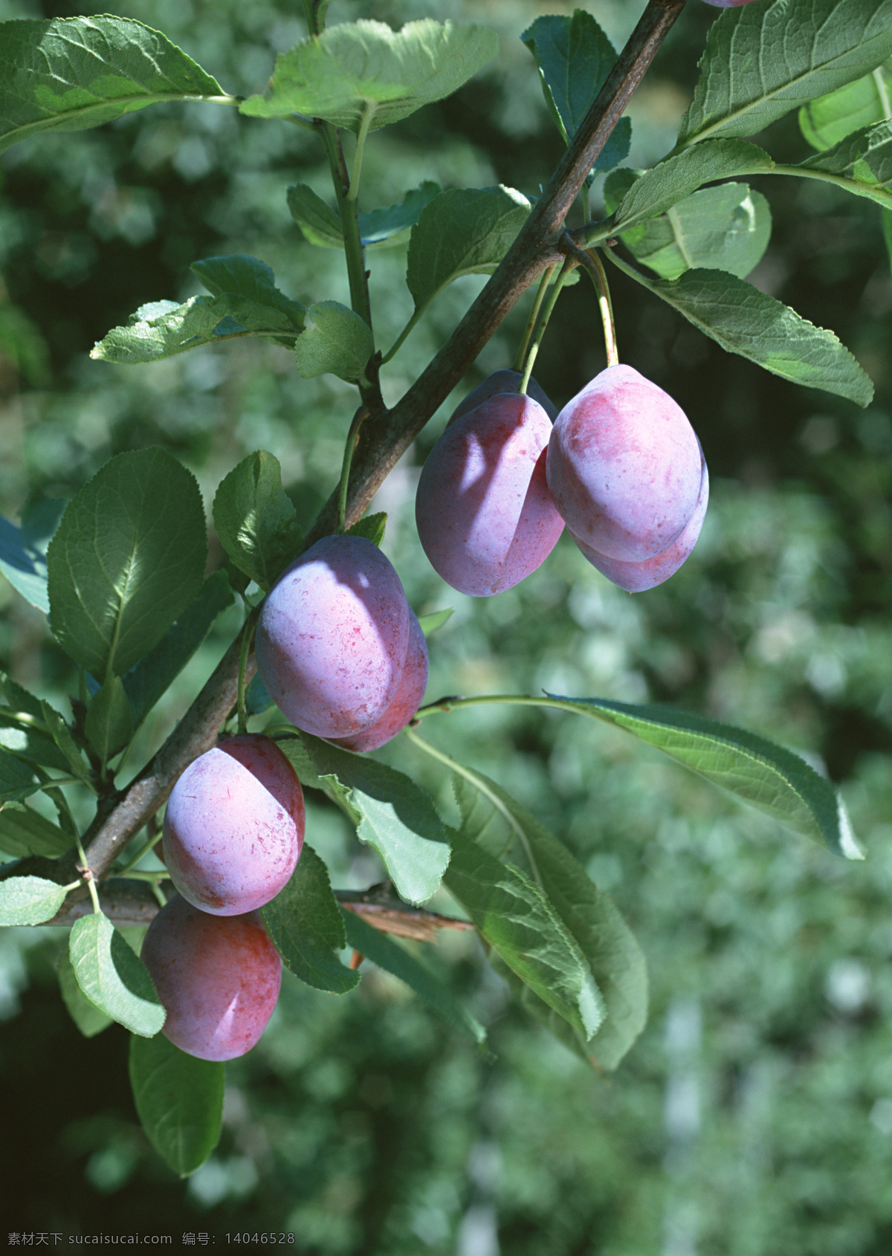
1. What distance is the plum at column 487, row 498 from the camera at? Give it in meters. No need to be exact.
About 0.29 m.
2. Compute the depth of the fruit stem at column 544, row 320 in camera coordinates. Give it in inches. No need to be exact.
About 11 in.
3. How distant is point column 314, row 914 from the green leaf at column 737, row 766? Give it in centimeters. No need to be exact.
About 10 cm.
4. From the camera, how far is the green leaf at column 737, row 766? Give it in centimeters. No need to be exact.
About 30 cm.
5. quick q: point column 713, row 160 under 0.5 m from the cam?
Yes.
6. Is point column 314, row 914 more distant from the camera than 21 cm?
Yes.
